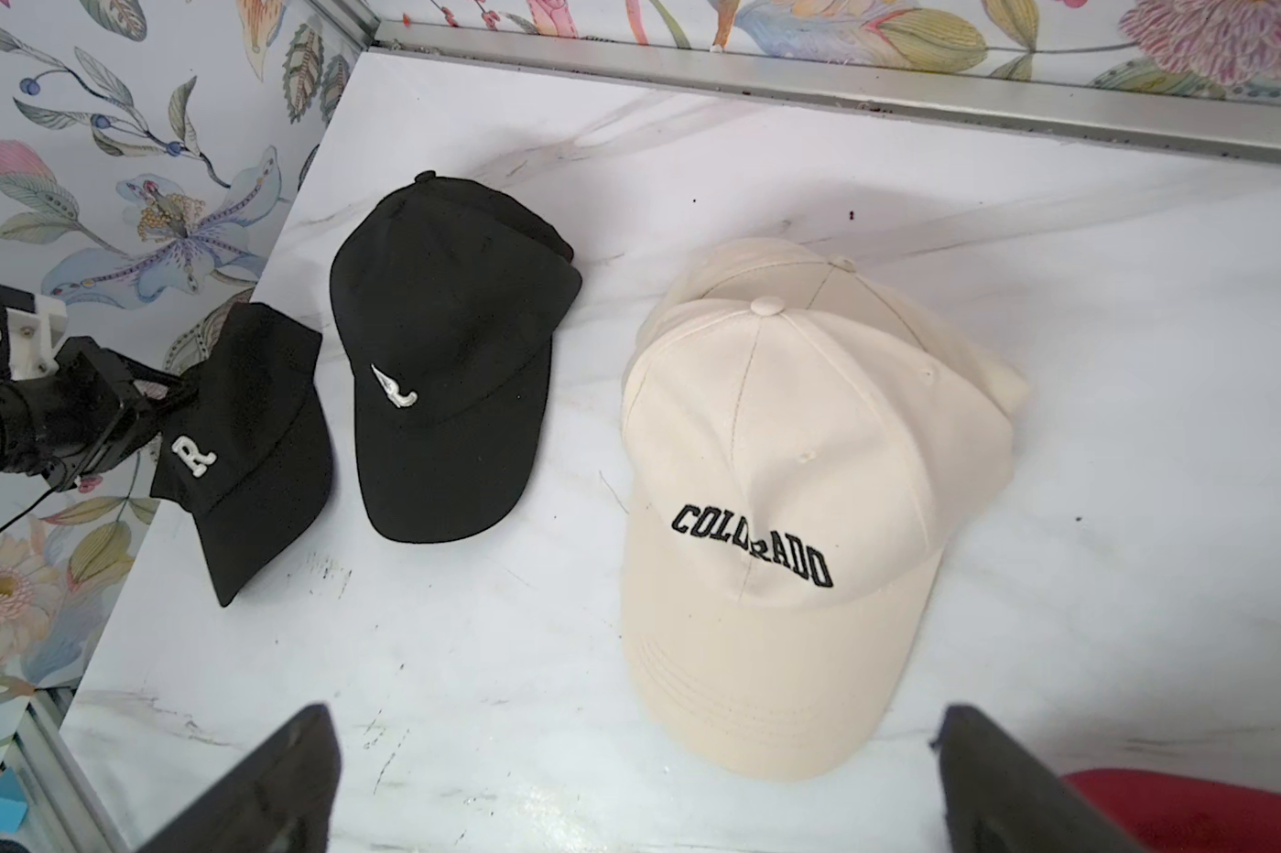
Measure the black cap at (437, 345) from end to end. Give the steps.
Physical size: about 24.1 cm
Opposite edges: (387, 537), (480, 185)
Size in the image = sqrt((480 - 387)^2 + (537 - 185)^2) = 364 px
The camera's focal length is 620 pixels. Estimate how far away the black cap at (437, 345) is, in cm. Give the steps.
Distance = focal length * physical size / size in the image = 620 * 24.1 / 364 = 41.0 cm
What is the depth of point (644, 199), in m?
0.448
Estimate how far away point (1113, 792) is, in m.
0.233
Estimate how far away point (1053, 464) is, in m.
0.308
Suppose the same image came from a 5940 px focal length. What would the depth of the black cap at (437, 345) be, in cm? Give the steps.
Distance = focal length * physical size / size in the image = 5940 * 24.1 / 364 = 393.3 cm
